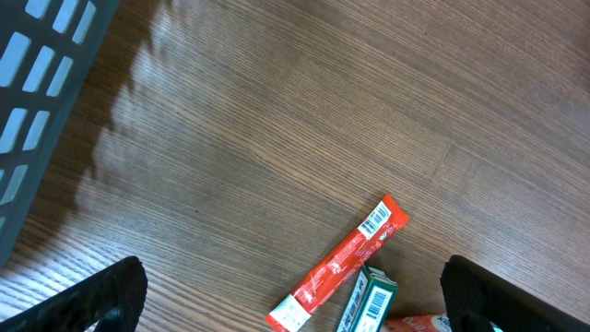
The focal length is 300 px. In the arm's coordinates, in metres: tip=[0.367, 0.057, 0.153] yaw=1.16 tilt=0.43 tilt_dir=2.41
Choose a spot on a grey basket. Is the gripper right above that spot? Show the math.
Grey basket: pixel (52, 29)
Spot straight below the gripper: (267, 195)
Error right in the picture ≈ -0.117 m
Error up in the picture ≈ 0.102 m
Picture right, in the arm's axes = (cos(yaw), sin(yaw)) = (cos(1.16), sin(1.16)) = (0.399, 0.917)
Picture up, in the arm's axes = (-sin(yaw), cos(yaw)) = (-0.917, 0.399)
Move = error right × picture right + error up × picture up = -0.117 × (0.399, 0.917) + 0.102 × (-0.917, 0.399) = (-0.140, -0.067) m
Target = tip + move = (0.367, 0.057) + (-0.140, -0.067) = (0.227, -0.010) m
Distance to move = √((-0.140)² + (-0.067)²) = 0.155 m
Lined up (within 0.02 m)? 0.155 ≥ 0.02, so no
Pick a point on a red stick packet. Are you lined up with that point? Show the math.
Red stick packet: pixel (388, 218)
Spot straight below the gripper: (267, 195)
Error right in the picture ≈ 0.110 m
Error up in the picture ≈ -0.021 m
Picture right, in the arm's axes = (cos(yaw), sin(yaw)) = (cos(1.16), sin(1.16)) = (0.399, 0.917)
Picture up, in the arm's axes = (-sin(yaw), cos(yaw)) = (-0.917, 0.399)
Move = error right × picture right + error up × picture up = 0.110 × (0.399, 0.917) + (-0.021) × (-0.917, 0.399) = (0.063, 0.092) m
Target = tip + move = (0.367, 0.057) + (0.063, 0.092) = (0.430, 0.149) m
Distance to move = √(0.063² + 0.092²) = 0.112 m
Lined up (within 0.02 m)? 0.112 ≥ 0.02, so no
